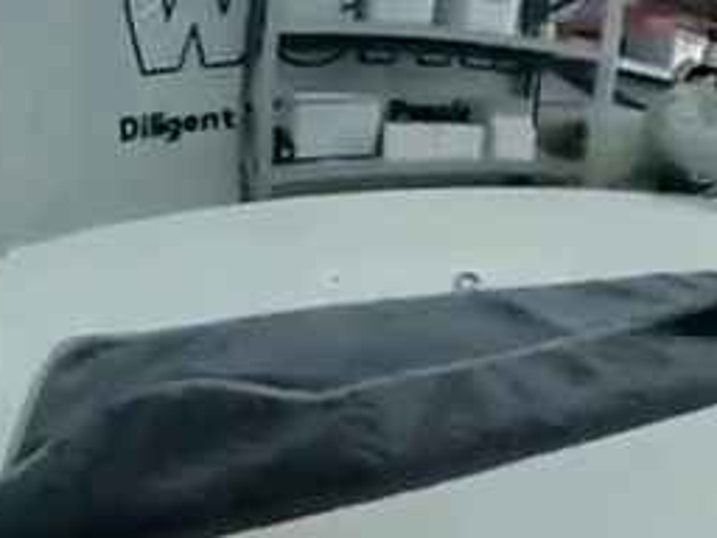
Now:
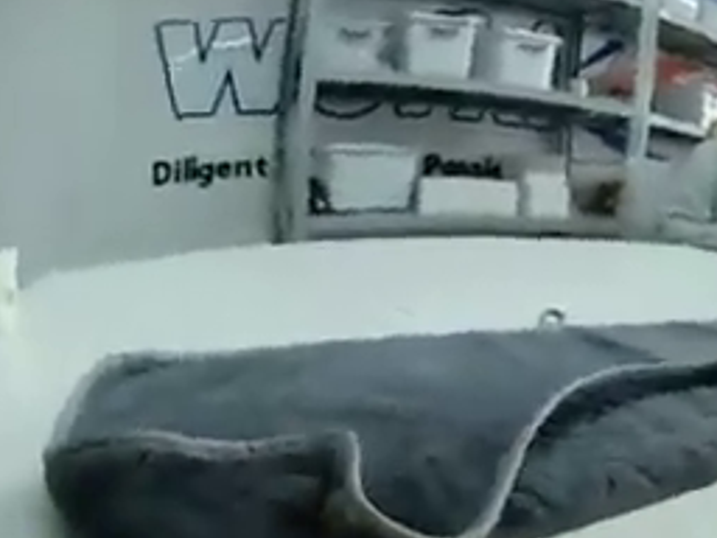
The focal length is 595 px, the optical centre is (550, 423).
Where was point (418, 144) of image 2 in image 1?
[384, 90]
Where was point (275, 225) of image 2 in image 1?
[242, 176]
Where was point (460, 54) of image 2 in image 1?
[424, 2]
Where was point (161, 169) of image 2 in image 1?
[128, 125]
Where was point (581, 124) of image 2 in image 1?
[549, 67]
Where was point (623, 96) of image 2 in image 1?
[592, 40]
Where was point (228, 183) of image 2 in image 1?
[195, 136]
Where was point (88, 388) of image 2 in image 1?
[46, 373]
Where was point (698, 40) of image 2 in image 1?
out of view
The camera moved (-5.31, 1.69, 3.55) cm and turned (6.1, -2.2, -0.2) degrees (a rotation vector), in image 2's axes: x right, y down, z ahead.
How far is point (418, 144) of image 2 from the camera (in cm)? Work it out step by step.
Same point in image 1: (384, 90)
Lens distortion: too large to triangulate
Estimated depth ≈ 258.0 cm
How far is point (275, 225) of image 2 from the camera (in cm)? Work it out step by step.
Same point in image 1: (242, 176)
Lens distortion: too large to triangulate
Estimated depth ≈ 234.3 cm
